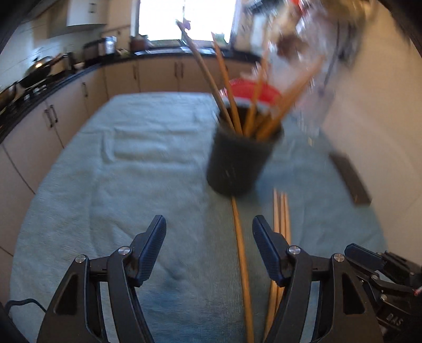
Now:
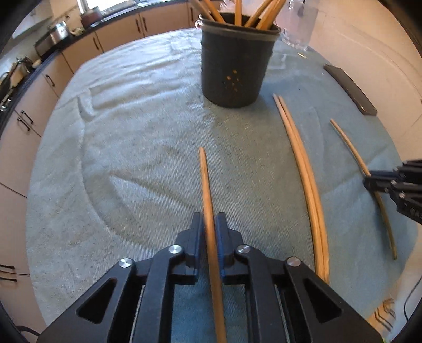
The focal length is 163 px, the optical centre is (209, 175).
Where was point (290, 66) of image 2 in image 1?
[294, 155]
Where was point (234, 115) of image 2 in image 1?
[226, 203]
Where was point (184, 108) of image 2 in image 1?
[187, 186]
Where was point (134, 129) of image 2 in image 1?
[141, 191]
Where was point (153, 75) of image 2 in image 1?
[170, 142]
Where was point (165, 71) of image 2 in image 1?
[182, 142]
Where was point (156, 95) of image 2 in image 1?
[167, 165]
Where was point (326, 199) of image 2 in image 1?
hidden
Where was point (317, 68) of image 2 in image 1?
[321, 157]
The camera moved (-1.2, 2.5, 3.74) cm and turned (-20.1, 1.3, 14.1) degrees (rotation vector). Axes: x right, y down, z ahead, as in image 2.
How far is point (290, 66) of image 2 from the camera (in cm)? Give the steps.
Match in image 1: (294, 155)
Lens distortion: too large to triangulate
Estimated depth ≈ 23.2 cm
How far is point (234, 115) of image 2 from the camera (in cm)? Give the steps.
Match in image 1: (226, 203)
Lens distortion: too large to triangulate
Estimated depth ≈ 17.4 cm
